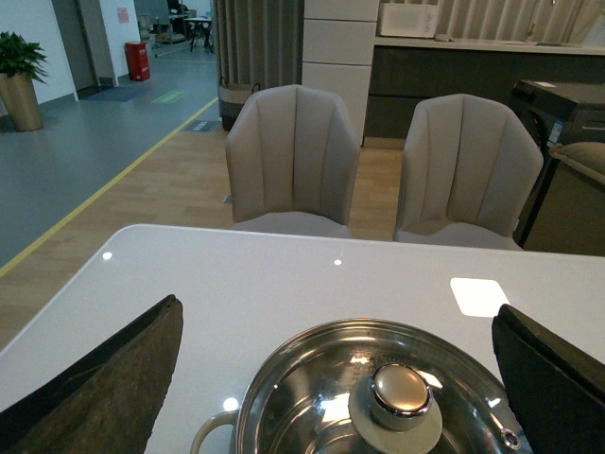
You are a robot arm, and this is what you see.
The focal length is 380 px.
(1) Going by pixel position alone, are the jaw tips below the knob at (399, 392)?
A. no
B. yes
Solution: A
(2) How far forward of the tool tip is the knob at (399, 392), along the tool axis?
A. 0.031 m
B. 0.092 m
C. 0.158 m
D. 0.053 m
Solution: B
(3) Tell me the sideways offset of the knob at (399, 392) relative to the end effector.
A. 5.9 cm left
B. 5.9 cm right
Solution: B
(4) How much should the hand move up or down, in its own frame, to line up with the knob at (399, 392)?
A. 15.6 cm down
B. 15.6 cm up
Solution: A
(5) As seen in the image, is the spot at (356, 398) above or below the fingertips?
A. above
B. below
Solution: B
